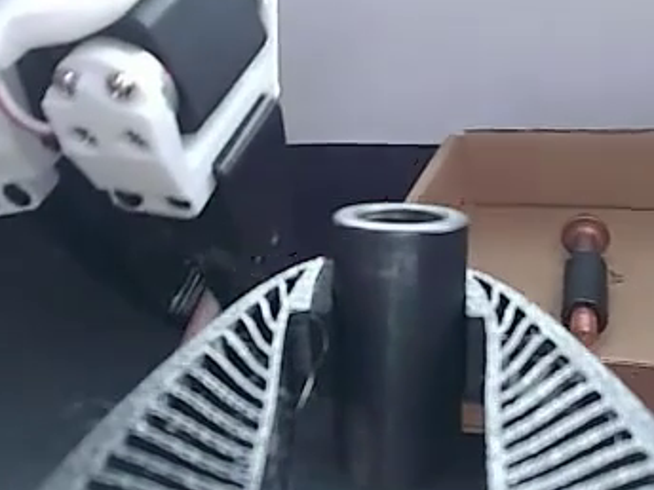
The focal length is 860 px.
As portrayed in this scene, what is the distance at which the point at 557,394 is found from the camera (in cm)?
10.3

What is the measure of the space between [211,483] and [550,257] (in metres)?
0.314

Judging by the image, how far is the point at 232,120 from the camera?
179mm

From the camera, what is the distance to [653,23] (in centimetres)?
43.5

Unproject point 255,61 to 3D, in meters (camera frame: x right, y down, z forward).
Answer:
(-0.015, -0.039, 0.182)

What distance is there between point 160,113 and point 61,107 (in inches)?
0.68

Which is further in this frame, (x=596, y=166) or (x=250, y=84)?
(x=596, y=166)

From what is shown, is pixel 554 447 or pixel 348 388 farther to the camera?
pixel 348 388

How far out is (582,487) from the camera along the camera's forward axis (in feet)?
0.295

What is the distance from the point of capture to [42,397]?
40.2 cm

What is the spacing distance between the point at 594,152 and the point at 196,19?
0.285m

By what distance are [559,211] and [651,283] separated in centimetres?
7.6

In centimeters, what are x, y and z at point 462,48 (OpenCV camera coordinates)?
(7.7, -11.2, 48.3)

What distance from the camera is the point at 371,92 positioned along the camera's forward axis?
52.1 centimetres

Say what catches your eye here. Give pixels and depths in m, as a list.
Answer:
- black steel cylindrical sleeve (402,354): 0.120 m

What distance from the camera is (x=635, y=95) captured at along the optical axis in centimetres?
46.0

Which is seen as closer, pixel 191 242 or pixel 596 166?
pixel 191 242

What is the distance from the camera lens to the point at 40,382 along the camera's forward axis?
413 mm
